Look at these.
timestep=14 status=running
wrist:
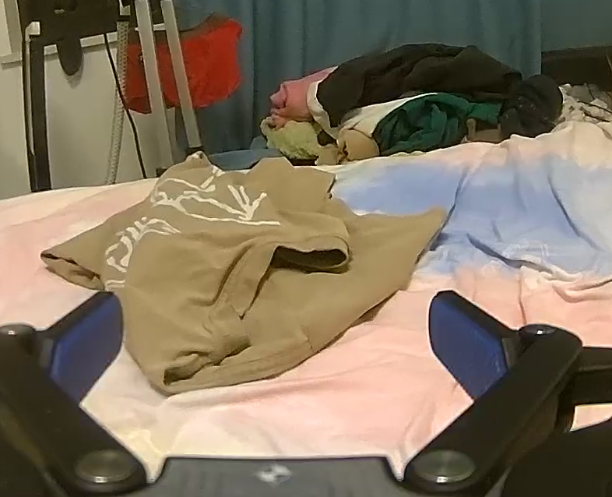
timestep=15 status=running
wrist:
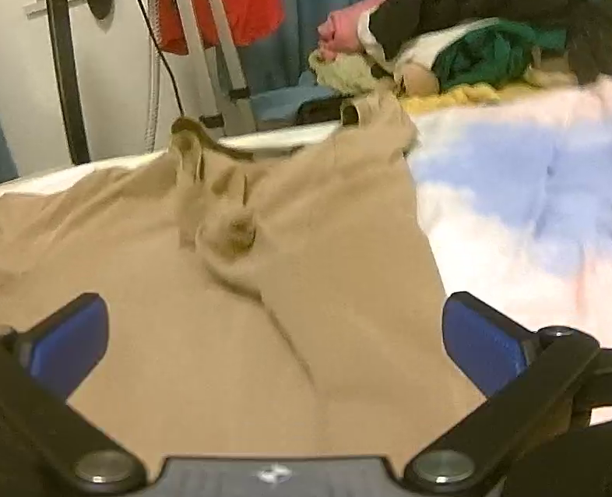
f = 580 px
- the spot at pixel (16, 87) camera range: 173.2 cm.
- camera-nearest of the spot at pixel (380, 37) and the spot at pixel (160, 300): The spot at pixel (160, 300).
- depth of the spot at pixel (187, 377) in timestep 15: 35.2 cm.
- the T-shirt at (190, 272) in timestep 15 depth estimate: 45.0 cm.
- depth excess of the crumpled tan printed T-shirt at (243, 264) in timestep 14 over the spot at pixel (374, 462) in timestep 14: 44.2 cm.
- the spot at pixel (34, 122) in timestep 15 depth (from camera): 179.2 cm.
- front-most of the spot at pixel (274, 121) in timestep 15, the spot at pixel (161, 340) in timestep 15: The spot at pixel (161, 340) in timestep 15.
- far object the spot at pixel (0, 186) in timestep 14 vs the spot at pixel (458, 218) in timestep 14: The spot at pixel (0, 186) in timestep 14.
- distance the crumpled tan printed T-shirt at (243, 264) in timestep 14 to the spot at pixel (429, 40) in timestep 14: 139.9 cm.
